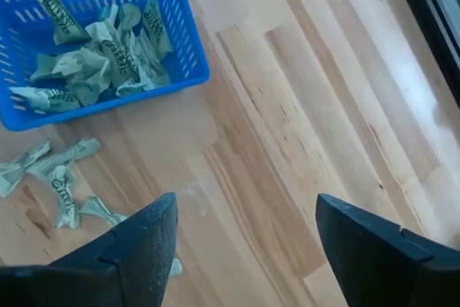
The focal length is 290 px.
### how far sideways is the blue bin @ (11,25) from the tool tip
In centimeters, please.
Left 18.7 centimeters.

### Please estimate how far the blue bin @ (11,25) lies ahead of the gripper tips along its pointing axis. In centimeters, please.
16.1 centimeters.

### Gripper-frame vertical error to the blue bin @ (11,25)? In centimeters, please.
Up 7.5 centimeters.

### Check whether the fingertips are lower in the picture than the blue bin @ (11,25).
Yes.

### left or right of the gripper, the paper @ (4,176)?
Left.

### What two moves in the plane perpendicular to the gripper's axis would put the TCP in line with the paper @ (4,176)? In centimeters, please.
Left 19.4 centimeters / down 4.4 centimeters.

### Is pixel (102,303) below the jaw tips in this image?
Yes.

